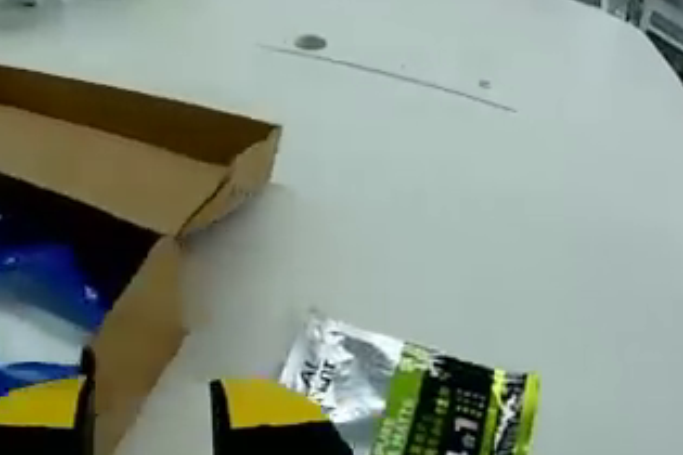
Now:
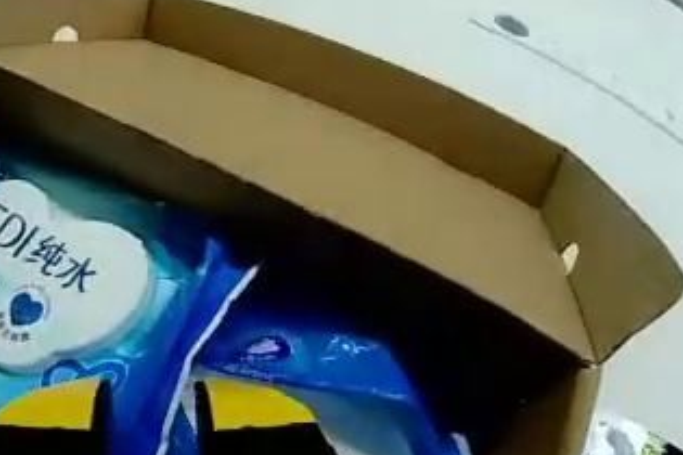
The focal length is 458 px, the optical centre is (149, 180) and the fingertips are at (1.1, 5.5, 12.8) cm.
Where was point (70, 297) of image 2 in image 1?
out of view
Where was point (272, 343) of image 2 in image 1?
[12, 258]
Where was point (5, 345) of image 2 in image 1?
out of view
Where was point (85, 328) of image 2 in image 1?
out of view
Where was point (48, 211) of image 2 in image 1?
out of view
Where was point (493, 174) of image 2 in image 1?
[200, 152]
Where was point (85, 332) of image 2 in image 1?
out of view
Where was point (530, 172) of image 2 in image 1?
[232, 146]
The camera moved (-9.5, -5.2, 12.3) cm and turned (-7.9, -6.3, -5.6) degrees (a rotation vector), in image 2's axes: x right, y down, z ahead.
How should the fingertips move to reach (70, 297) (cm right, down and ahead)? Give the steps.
Same point in image 1: out of view, so can't triangulate
Estimated depth ≈ 16.6 cm
Right of the camera ≈ -2.9 cm
Down from the camera ≈ 4.4 cm
Offset = (right, down, depth) − fingertips = (-2.9, 4.4, 16.6) − (1.1, 5.5, 12.8) = (-4.0, -1.1, 3.8) cm
Is that point where the fingertips would close? no
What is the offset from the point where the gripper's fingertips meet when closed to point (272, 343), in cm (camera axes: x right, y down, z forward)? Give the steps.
Same point in image 1: (12, 258)
Lens distortion: too large to triangulate
Estimated depth ≈ 14.0 cm
Right of the camera ≈ 4.0 cm
Down from the camera ≈ 5.4 cm
Offset = (right, down, depth) − fingertips = (4.0, 5.4, 14.0) − (1.1, 5.5, 12.8) = (2.9, -0.1, 1.2) cm
Is that point where the fingertips would close? maybe
